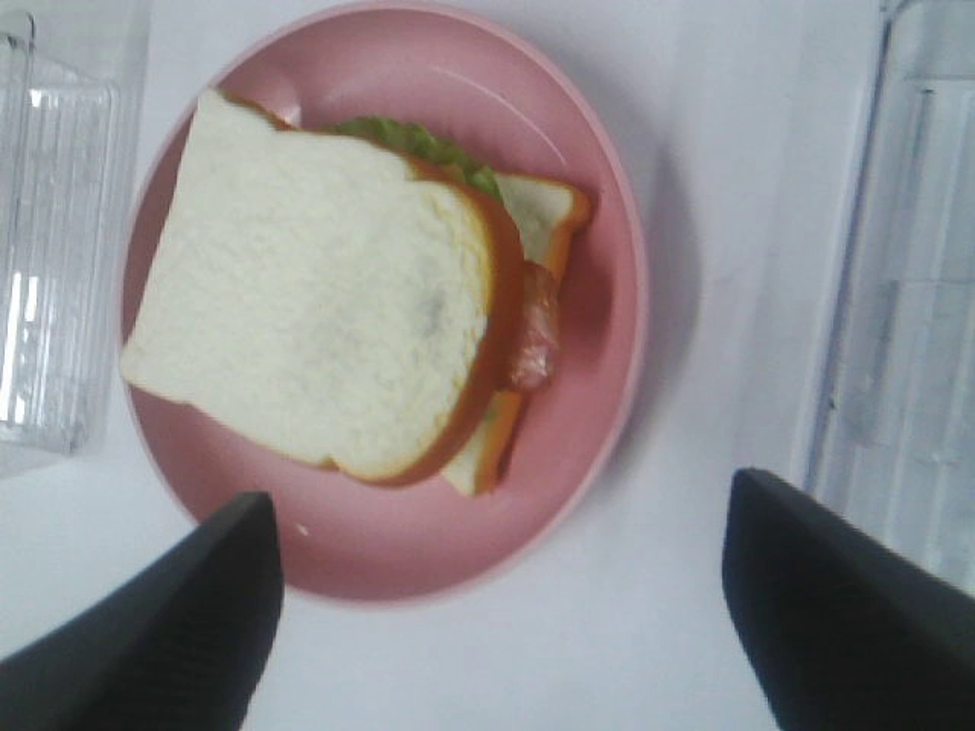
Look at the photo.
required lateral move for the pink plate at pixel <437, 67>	Left.
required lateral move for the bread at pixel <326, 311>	Left.
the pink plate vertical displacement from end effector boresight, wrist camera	Up 0.065 meters.
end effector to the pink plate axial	0.178 meters.
